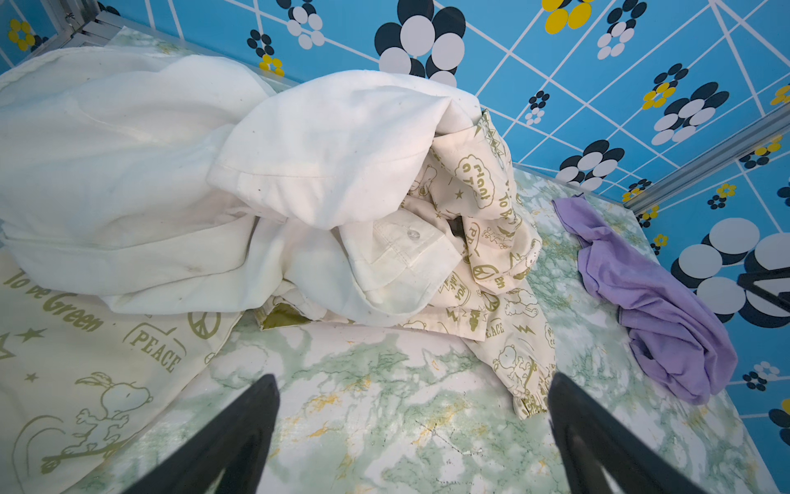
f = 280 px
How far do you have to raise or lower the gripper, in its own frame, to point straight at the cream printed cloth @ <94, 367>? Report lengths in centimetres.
down: 9.7 cm
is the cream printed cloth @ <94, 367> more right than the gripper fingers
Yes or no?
no
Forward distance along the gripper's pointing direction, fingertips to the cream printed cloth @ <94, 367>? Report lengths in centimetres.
about 9.0 cm
